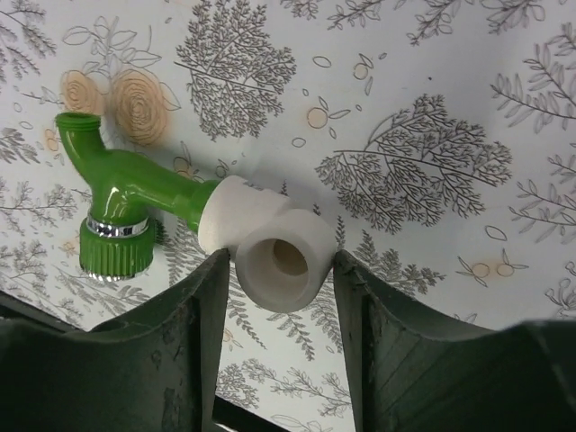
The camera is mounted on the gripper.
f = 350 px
Where in the image do you see a green faucet, and how far from the camera (in cm)?
Answer:
column 126, row 193, 16.7 centimeters
Locate the short white elbow fitting with one point.
Answer:
column 270, row 242
